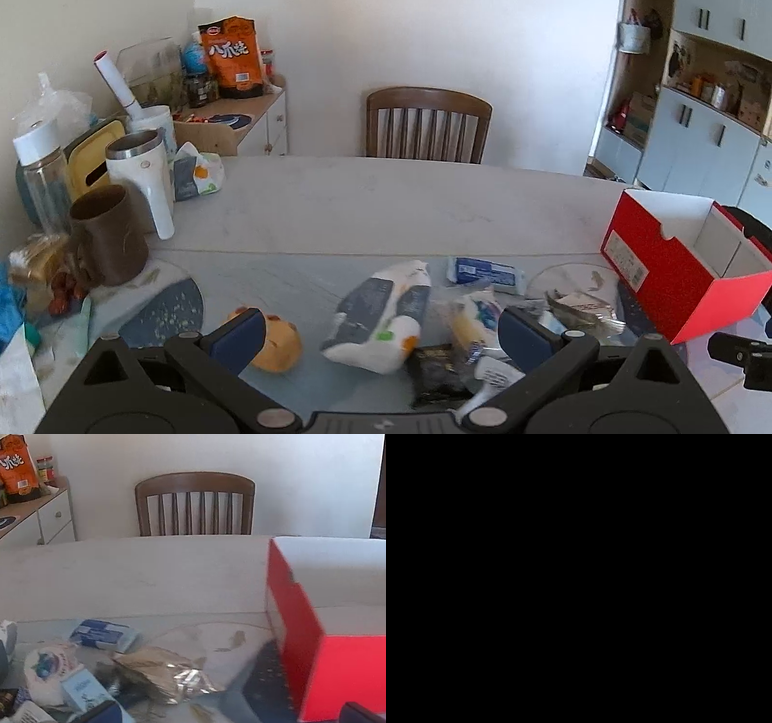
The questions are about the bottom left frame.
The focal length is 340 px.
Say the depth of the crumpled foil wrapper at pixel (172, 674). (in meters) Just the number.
0.304

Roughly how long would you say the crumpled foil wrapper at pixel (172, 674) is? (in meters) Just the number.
0.100

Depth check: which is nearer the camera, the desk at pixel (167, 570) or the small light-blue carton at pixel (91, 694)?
small light-blue carton

